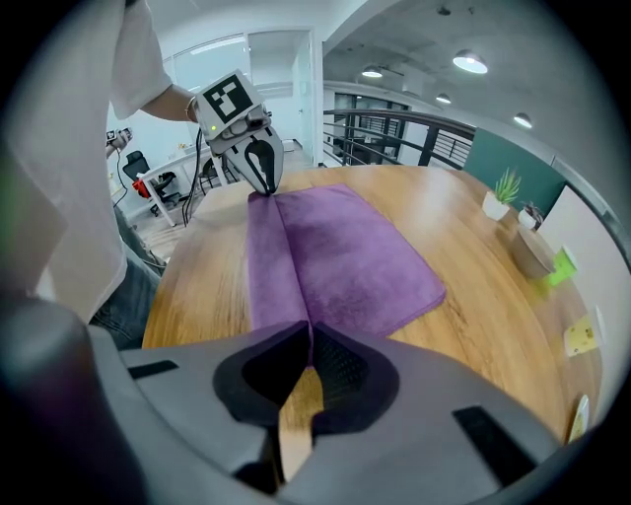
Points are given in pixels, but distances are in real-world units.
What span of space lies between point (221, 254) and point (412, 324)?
0.241m

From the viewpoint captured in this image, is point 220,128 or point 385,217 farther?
point 385,217

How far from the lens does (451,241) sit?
0.599 feet

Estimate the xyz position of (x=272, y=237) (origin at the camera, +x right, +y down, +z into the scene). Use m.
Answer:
(-0.055, -0.016, 0.193)

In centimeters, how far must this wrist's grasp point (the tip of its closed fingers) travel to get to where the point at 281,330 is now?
2.3

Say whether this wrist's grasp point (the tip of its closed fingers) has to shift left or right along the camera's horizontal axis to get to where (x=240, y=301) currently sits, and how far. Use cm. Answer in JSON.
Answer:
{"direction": "left", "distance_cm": 7.0}

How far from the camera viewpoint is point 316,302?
138mm

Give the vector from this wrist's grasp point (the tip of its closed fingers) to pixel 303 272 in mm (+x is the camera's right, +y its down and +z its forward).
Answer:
(-5, -27, 55)

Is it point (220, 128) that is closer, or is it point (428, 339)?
point (428, 339)

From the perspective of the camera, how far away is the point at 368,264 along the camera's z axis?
16.4 cm

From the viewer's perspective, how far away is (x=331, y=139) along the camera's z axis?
3839mm

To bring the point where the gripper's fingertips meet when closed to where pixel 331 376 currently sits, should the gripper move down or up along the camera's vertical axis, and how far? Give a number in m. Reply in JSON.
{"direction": "down", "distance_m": 0.024}

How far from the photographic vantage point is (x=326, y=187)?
293 millimetres

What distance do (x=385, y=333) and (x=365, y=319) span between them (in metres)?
0.023

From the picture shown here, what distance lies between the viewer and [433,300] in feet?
0.422

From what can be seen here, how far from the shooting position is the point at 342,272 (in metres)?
0.159

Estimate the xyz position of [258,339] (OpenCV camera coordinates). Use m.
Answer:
(-0.030, 0.050, 0.072)

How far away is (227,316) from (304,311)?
0.261ft

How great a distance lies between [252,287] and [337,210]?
0.563ft

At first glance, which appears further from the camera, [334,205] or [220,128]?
[334,205]

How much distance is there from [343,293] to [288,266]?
6.5 centimetres

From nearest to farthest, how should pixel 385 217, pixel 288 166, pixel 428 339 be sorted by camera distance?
pixel 428 339 < pixel 385 217 < pixel 288 166

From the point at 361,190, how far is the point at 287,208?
0.154 meters

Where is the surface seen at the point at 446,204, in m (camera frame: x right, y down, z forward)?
(0.288, -0.097, 0.252)

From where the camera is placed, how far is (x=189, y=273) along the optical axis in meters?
0.166

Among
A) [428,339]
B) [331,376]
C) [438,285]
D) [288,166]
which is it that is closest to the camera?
[331,376]

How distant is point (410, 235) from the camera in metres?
0.194
